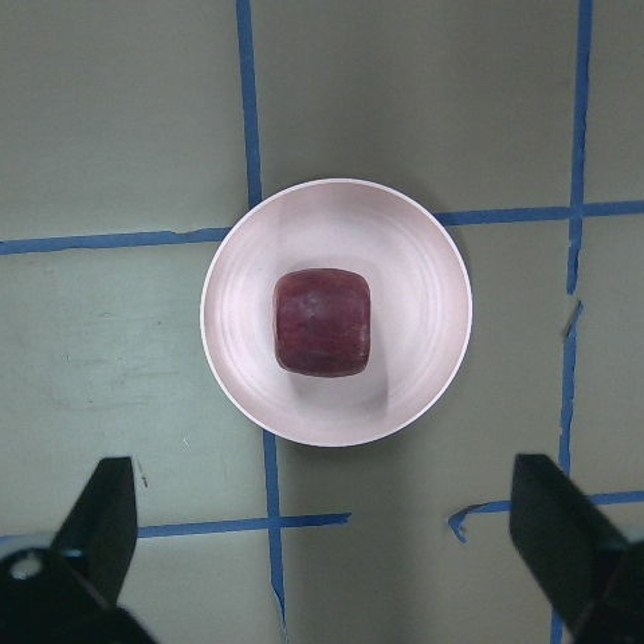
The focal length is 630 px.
- After setting the jaws for the apple and then reaching for the plate at pixel <240, 369>, is the jaw gap too narrow or too wide?
- Too narrow.
- Answer true or false: the plate at pixel <240, 369> would be the shorter one if set beside the apple.
- False.
